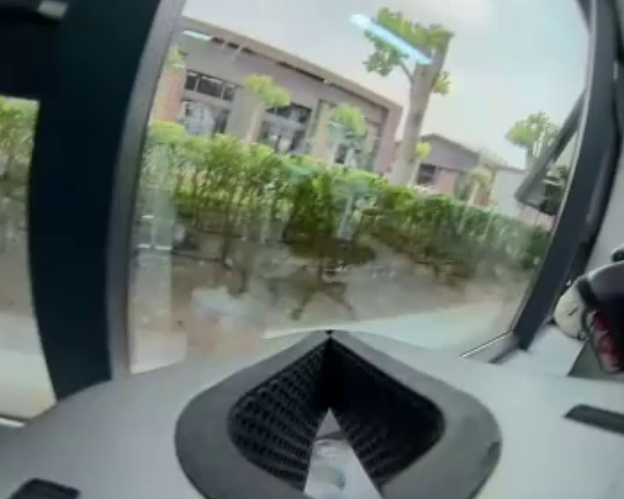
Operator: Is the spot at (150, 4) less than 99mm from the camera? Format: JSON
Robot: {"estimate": false}
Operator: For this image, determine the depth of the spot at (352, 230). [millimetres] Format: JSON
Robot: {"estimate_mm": 515}
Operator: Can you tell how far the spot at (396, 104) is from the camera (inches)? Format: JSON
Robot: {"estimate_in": 17.1}
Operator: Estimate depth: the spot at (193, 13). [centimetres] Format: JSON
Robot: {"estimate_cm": 24.9}
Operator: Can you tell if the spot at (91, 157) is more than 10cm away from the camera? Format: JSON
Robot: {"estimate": true}
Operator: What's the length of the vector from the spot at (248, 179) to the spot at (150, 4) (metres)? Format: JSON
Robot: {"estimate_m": 0.261}
